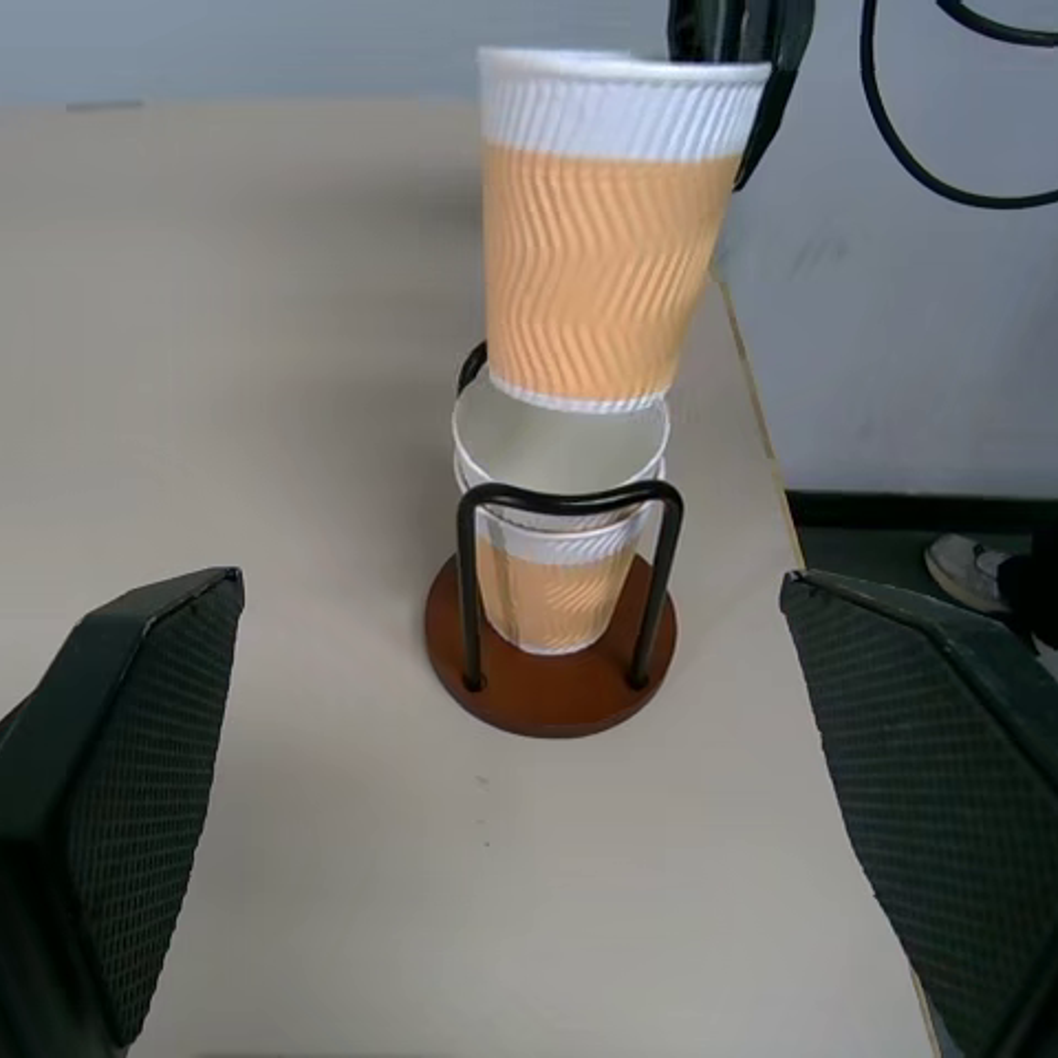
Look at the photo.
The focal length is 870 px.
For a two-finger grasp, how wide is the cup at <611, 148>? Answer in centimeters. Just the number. 6.0
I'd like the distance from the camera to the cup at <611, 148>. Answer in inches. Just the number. 7.7
